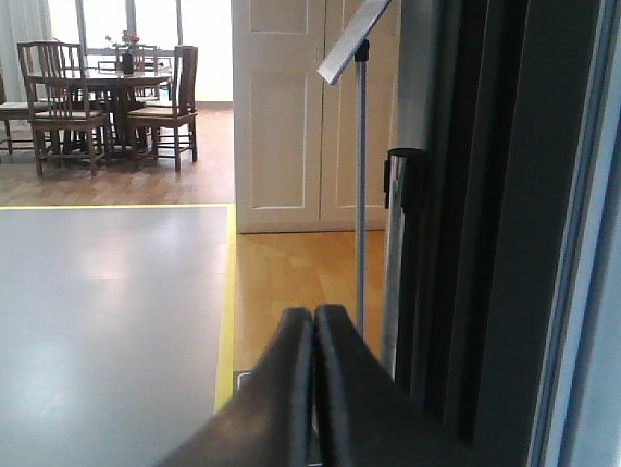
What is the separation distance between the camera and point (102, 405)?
171.9 cm

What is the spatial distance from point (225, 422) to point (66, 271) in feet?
9.082

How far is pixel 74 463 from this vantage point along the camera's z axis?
4.933 ft

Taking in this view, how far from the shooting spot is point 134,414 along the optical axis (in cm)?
168.1

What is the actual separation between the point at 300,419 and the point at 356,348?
2.3cm

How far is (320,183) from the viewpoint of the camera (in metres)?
2.920

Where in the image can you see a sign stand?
[358, 187]

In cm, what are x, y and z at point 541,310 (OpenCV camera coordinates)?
(12.9, 4.3, 30.7)

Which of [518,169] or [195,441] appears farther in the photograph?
[518,169]

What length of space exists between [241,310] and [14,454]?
928 millimetres

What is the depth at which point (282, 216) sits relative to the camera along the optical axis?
9.740 ft

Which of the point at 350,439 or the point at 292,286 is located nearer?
the point at 350,439

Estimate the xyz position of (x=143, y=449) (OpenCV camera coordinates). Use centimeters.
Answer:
(-46.5, 59.8, 155.0)

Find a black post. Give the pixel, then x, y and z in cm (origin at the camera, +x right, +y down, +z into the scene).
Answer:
(404, 187), at (16.0, -7.8, 91.3)

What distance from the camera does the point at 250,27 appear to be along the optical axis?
2583 millimetres

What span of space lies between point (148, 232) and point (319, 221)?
0.963 meters

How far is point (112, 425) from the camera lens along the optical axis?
1.640 metres

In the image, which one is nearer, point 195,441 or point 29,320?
point 195,441

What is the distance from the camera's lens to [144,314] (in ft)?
7.282
